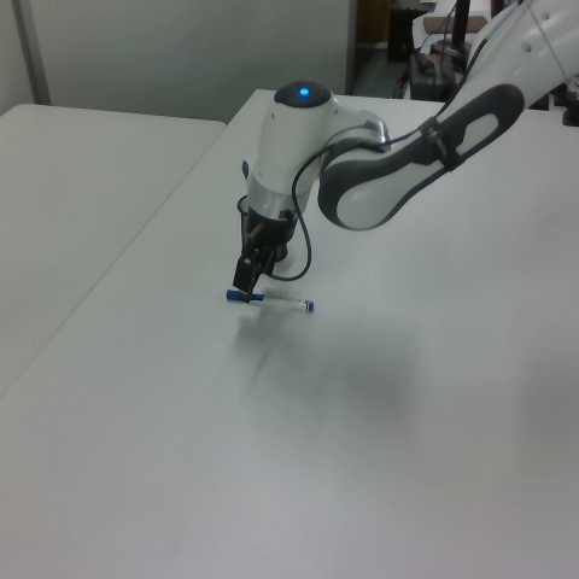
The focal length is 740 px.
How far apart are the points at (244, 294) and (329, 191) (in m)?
0.28
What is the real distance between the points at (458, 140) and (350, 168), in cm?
12.7
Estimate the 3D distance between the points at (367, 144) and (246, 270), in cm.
25.9
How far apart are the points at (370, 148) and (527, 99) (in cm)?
18.4
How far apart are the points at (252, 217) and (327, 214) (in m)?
0.15
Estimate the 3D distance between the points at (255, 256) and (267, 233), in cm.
4.2
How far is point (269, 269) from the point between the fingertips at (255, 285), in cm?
3.9
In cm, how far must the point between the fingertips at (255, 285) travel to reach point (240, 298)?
5.2
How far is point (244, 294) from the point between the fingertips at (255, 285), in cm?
5.5
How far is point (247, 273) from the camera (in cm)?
107.1
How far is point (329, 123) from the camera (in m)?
0.94
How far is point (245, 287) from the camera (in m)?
1.09
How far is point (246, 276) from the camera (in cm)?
107.6
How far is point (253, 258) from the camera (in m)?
1.07
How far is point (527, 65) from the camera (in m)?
0.82
